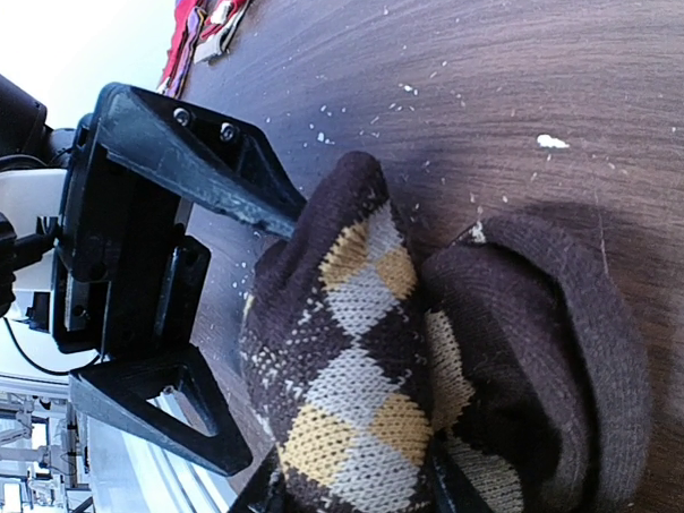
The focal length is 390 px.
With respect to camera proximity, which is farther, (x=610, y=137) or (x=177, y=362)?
(x=177, y=362)

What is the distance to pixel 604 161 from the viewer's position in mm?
75

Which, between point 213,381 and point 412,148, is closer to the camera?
point 412,148

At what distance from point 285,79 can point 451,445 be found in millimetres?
202

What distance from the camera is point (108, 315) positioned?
0.137m

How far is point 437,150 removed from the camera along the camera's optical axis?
0.115m

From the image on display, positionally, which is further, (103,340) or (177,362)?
(177,362)

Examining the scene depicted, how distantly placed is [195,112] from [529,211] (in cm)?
10.8

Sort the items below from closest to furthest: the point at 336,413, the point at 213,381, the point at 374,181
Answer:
the point at 336,413
the point at 374,181
the point at 213,381

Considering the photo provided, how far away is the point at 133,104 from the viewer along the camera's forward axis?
0.315ft

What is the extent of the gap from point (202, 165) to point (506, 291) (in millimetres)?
80

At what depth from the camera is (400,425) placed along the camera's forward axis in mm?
65

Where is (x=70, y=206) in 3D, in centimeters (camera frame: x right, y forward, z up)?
(-9.6, 11.3, 1.7)

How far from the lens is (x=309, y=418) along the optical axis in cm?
6.6

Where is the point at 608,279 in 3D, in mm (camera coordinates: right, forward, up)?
(56, 67, -5)

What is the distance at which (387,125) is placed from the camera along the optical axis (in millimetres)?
135

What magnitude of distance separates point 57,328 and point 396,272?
145mm

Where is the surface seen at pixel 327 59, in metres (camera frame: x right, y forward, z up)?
(-0.008, 0.176, 0.099)

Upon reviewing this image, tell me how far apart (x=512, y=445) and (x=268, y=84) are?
22.8 cm

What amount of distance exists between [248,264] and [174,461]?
0.171 metres

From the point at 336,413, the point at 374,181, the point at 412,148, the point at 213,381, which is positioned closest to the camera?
the point at 336,413

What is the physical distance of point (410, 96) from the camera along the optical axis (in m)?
0.128

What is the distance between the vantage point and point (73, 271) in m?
0.113
